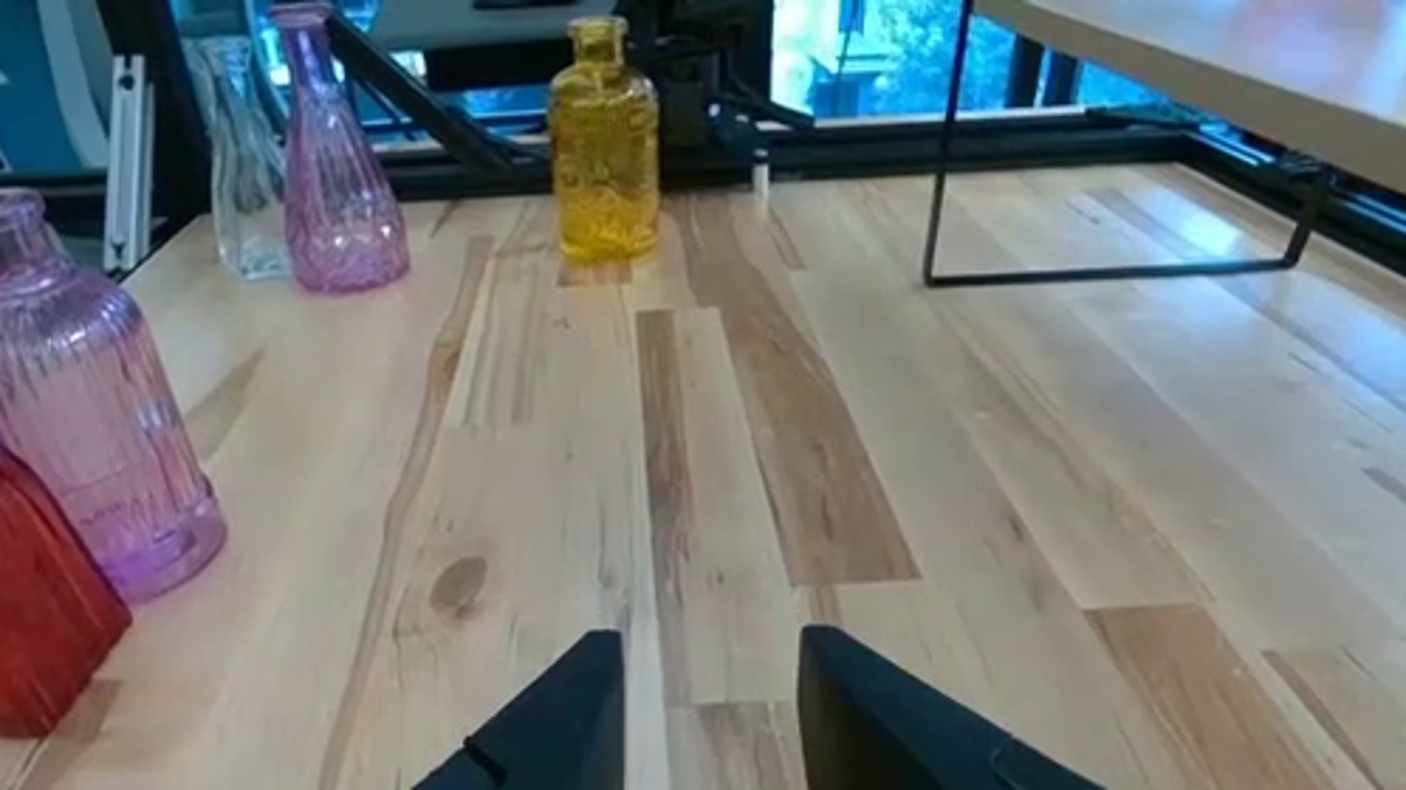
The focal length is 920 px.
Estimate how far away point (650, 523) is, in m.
0.335
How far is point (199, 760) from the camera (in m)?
0.254
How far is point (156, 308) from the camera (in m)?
0.527
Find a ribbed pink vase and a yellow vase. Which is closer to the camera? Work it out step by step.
Ribbed pink vase: at (40, 356), depth ≈ 26.6 cm
Yellow vase: at (599, 97), depth ≈ 51.0 cm
Compare the depths: 26.6 < 51.0
Answer: ribbed pink vase
